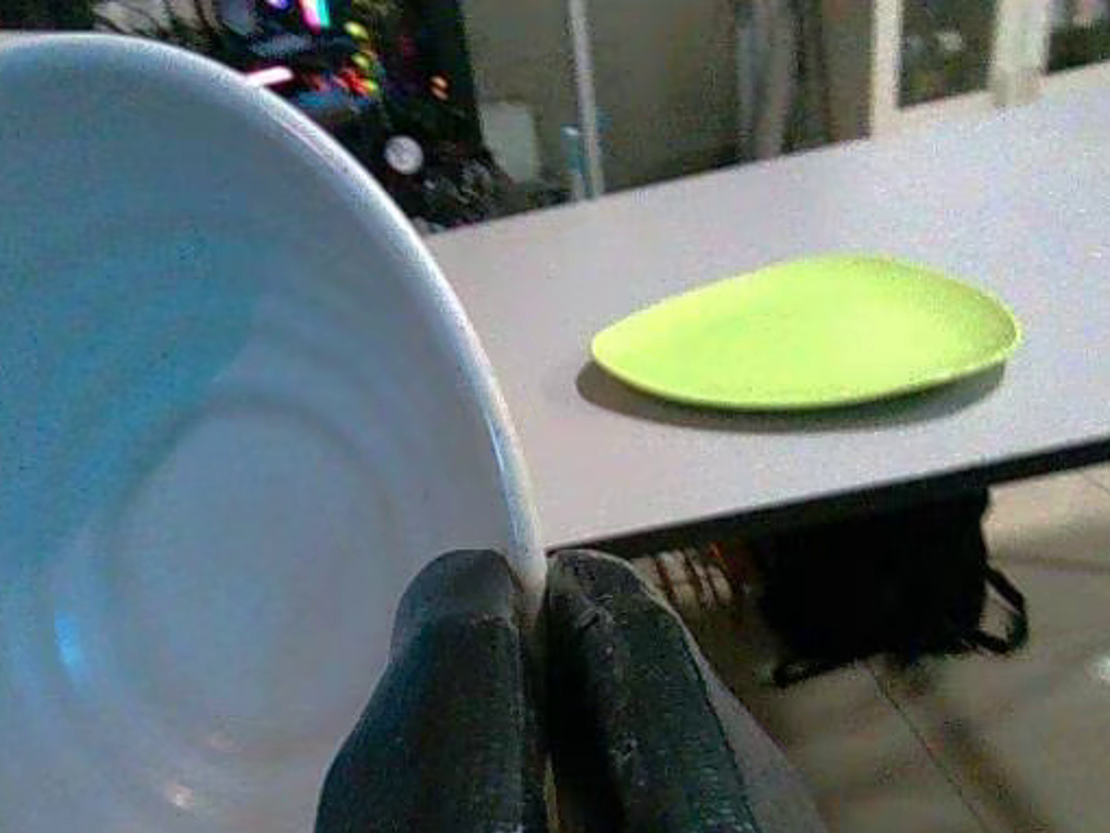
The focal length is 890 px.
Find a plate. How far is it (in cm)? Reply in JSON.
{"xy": [827, 328], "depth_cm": 53.1}
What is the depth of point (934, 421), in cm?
41.2
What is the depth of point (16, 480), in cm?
15.5
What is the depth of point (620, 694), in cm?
6.9
